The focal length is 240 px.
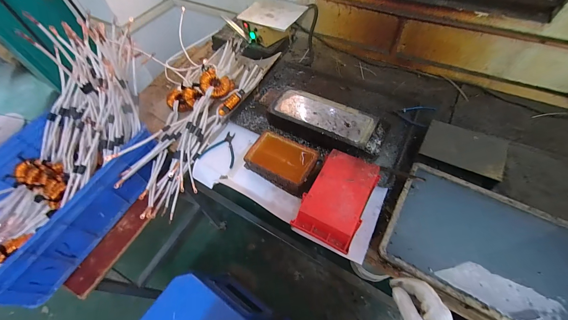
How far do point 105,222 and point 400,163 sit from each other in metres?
0.992

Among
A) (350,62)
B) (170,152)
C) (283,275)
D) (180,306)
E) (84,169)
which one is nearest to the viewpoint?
(180,306)

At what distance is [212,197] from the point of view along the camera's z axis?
4.684ft

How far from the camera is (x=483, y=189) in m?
0.626

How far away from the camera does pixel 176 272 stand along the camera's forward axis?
1.387m

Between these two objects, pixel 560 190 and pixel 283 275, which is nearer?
pixel 560 190

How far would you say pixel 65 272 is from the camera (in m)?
0.767

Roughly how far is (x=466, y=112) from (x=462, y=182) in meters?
0.370

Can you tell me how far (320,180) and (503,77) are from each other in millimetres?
838

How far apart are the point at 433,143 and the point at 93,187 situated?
1.040m

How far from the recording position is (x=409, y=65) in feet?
3.415

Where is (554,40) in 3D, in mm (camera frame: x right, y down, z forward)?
(837, -369, 749)

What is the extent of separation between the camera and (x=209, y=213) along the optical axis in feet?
4.611

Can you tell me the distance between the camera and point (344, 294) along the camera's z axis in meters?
1.260

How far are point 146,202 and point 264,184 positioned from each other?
0.422 metres

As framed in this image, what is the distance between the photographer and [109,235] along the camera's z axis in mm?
829

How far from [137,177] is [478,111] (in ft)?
4.055

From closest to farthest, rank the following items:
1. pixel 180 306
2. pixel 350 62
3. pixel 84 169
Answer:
pixel 180 306 → pixel 84 169 → pixel 350 62

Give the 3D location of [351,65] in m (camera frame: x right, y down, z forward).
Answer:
(0.296, -0.416, 1.065)

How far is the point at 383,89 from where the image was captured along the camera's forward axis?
37.38 inches

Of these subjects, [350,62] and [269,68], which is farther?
[350,62]

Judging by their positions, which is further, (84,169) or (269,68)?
(269,68)

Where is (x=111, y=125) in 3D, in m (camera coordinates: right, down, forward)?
(-0.573, -0.113, 0.805)
